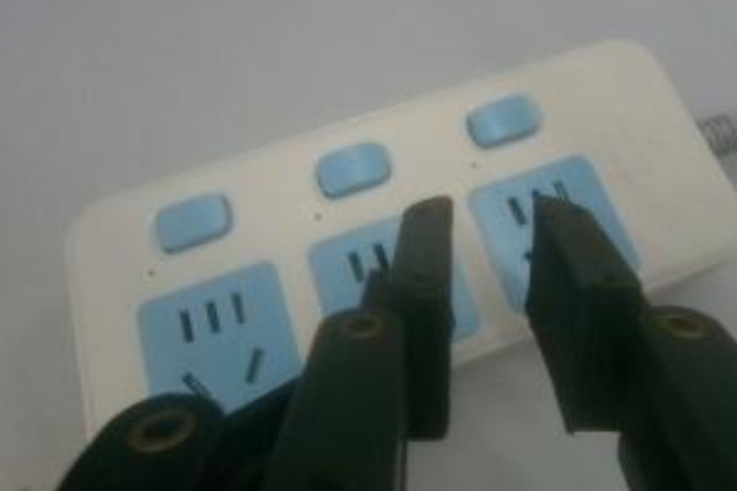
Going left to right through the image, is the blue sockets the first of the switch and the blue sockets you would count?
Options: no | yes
yes
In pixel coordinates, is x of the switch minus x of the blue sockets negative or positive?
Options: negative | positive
positive
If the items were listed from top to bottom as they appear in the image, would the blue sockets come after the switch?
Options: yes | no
yes
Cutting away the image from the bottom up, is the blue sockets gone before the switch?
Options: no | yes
yes
